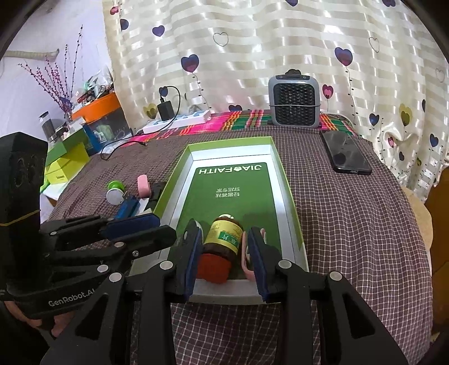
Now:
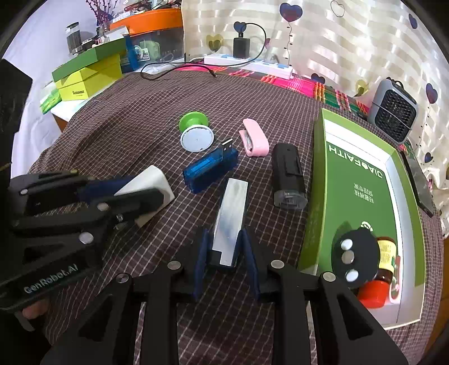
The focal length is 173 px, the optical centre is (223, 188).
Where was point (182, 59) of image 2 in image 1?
[130, 134]
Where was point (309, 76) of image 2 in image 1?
[228, 110]
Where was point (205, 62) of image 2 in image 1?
[144, 132]
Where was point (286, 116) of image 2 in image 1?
hidden
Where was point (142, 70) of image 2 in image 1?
[102, 151]
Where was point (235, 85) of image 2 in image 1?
[157, 147]
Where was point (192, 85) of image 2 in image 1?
[128, 158]
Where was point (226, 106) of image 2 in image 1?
[143, 168]
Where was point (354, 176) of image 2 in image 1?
[220, 183]
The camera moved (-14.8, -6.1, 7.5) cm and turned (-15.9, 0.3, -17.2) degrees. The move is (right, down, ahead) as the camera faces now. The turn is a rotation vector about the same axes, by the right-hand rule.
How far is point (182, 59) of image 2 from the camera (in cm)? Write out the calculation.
In image 1: (130, 134)
Lens distortion: too large to triangulate
Depth ≈ 45.9 cm
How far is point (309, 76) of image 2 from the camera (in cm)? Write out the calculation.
In image 1: (228, 110)
Lens distortion: too large to triangulate
Depth ≈ 40.1 cm
